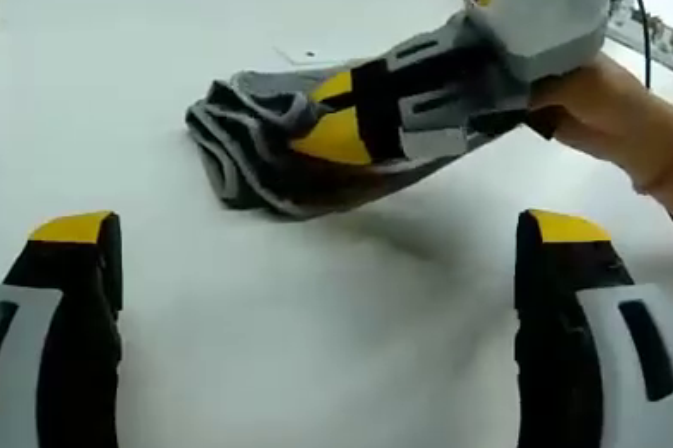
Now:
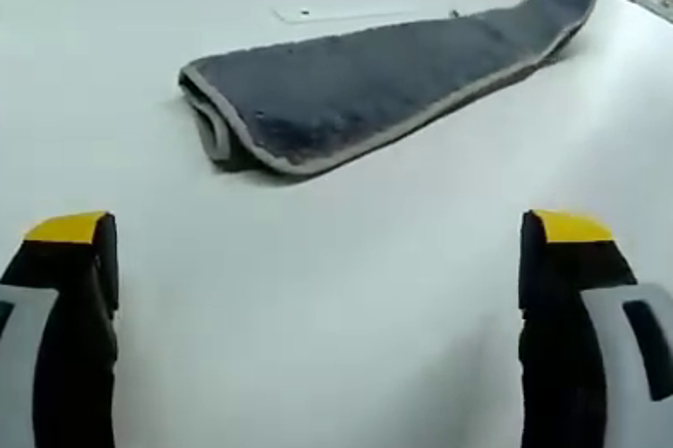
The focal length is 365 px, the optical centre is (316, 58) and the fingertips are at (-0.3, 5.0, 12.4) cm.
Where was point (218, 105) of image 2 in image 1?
[226, 144]
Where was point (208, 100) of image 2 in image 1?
[215, 138]
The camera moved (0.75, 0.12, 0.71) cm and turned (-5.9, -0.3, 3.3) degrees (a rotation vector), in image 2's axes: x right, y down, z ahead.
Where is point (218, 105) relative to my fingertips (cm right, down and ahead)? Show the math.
Match in image 1: (226, 144)
Lens distortion: small
With the camera's turn undone = (226, 144) rotated by (5.9, 0.3, -3.3) degrees = (234, 110)
Parallax in x = 234 - 218 = 16 px
Pixels from centre = 234 - 316 = -82 px
Depth = (focal length * move right - pixels from centre * move ahead) / parallax = (365 * 0.75 - (-82) * 0.71) / 16 = (273.75 - (-58.22)) / 16 = 331.97 / 16 = 20.7 cm
Right of the camera ~ -5.7 cm
Down from the camera ~ 2.8 cm
From the fingertips = (right, down, depth) - fingertips = (-5.7, 2.8, 20.7) - (-0.3, 5.0, 12.4) = (-5.4, -2.2, 8.3) cm
Is that point where the fingertips would close? no
